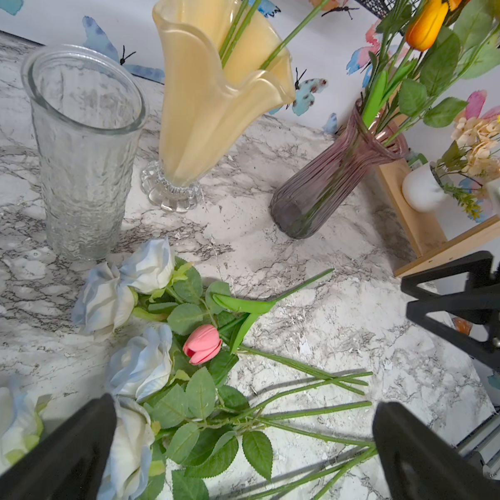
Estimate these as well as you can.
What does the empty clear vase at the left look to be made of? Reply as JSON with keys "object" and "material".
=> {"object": "empty clear vase", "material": "glass"}
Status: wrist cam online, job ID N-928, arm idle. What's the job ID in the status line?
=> N-928
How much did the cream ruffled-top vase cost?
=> Can't tell from the photo
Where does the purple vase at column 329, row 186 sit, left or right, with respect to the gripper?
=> Right.
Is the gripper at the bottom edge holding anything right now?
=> No, nothing in its grip
